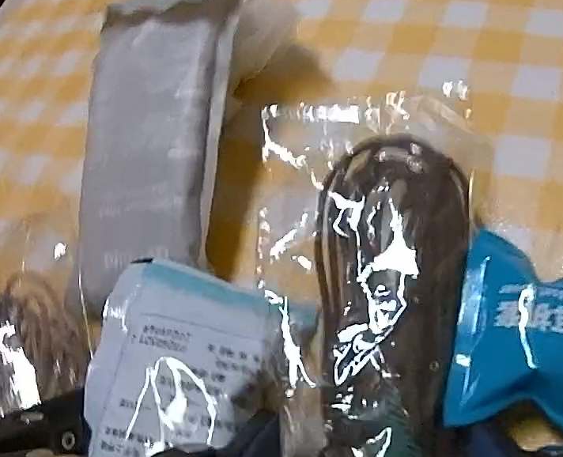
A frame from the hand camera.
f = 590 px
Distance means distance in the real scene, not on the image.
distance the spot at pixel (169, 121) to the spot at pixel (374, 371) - 12 cm
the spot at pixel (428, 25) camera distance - 25 cm
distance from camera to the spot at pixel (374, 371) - 14 cm
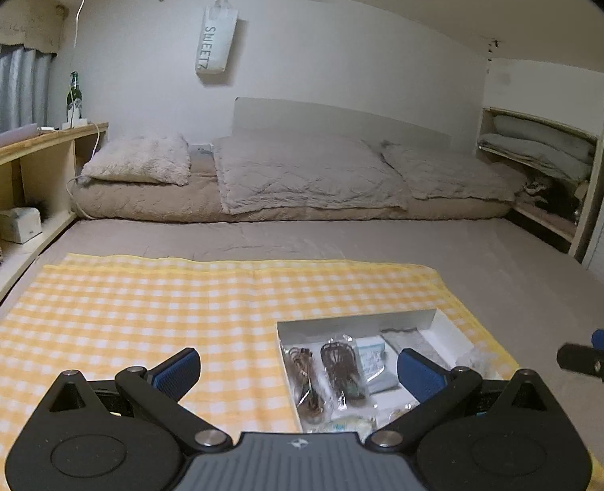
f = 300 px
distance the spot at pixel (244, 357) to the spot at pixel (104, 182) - 79 cm
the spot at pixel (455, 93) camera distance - 137 cm
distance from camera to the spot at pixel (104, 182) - 82 cm
